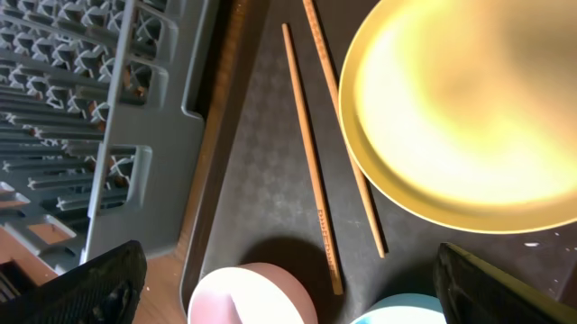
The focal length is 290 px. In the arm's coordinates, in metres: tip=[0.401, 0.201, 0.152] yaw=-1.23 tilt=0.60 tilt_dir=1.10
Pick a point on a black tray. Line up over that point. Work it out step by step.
Black tray: at (265, 230)
Going straight down, the gripper lands at: (368, 203)
Offset right in the image ≈ -0.096 m
Offset up in the image ≈ -0.034 m
Image right, in the arm's axes = (cos(yaw), sin(yaw)) = (cos(-1.23), sin(-1.23)) = (0.334, -0.942)
Image up, in the arm's axes = (-sin(yaw), cos(yaw)) = (0.942, 0.334)
Move = offset right × image right + offset up × image up = -0.096 × (0.334, -0.942) + (-0.034) × (0.942, 0.334) = (-0.064, 0.079) m
New position = tip + move = (0.401, 0.201) + (-0.064, 0.079) = (0.337, 0.280) m
Distance to move = √((-0.064)² + 0.079²) = 0.102 m
Lined up to begin with (within 0.02 m)? 0.102 ≥ 0.02, so no
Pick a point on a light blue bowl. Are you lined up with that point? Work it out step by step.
Light blue bowl: at (403, 309)
Going straight down, the gripper lands at: (368, 203)
Offset right in the image ≈ 0.030 m
Offset up in the image ≈ -0.062 m
Image right, in the arm's axes = (cos(yaw), sin(yaw)) = (cos(-1.23), sin(-1.23)) = (0.334, -0.942)
Image up, in the arm's axes = (-sin(yaw), cos(yaw)) = (0.942, 0.334)
Move = offset right × image right + offset up × image up = 0.030 × (0.334, -0.942) + (-0.062) × (0.942, 0.334) = (-0.048, -0.049) m
New position = tip + move = (0.401, 0.201) + (-0.048, -0.049) = (0.353, 0.152) m
Distance to move = √((-0.048)² + (-0.049)²) = 0.069 m
Lined up (within 0.02 m)? 0.069 ≥ 0.02, so no
